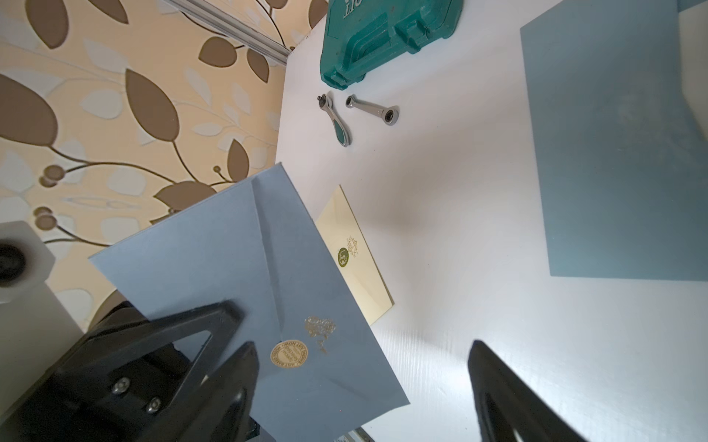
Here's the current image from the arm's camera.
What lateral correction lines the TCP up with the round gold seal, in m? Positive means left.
+0.050

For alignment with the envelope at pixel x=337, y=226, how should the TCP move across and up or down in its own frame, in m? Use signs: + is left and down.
(+0.041, +0.119)

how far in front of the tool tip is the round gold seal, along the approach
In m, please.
0.051

